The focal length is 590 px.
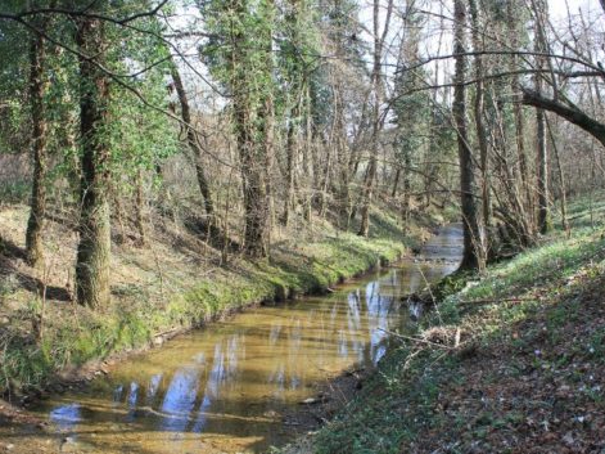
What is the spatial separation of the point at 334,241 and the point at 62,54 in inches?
571

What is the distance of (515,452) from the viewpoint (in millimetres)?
3944

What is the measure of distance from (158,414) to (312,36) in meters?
12.6

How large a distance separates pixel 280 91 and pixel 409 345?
11.4 m

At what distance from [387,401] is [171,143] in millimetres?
7087

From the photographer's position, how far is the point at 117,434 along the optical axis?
25.4 ft

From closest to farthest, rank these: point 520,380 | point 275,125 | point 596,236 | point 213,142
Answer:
point 520,380 → point 596,236 → point 213,142 → point 275,125

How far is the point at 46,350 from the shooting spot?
372 inches

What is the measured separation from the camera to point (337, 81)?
24169 mm

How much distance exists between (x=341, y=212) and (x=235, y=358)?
680 inches

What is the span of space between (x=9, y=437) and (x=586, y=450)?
6.72m

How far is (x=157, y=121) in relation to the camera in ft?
35.9

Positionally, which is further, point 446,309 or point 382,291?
point 382,291

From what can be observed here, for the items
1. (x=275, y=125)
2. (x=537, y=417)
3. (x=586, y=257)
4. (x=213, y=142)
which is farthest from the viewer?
(x=275, y=125)

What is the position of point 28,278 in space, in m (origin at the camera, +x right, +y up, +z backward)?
(-4.98, -0.94, -10.98)

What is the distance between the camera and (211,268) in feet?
51.8

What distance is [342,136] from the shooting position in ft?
82.2

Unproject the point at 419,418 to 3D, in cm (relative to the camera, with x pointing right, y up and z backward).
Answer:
(106, -174, -534)

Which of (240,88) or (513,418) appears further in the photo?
(240,88)

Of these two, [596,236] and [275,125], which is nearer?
[596,236]

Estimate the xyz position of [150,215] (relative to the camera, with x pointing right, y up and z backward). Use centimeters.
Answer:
(-407, 31, -1608)

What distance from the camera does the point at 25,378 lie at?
8.85m

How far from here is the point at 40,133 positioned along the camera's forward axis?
35.5 ft
